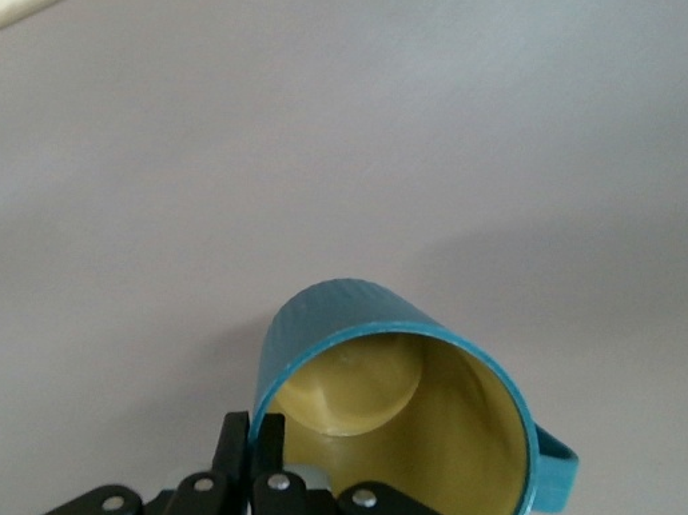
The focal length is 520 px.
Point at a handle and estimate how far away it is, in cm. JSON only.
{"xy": [559, 460], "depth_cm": 16.1}
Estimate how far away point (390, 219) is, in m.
0.36
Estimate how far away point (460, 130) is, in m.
0.35
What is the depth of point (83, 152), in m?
0.37
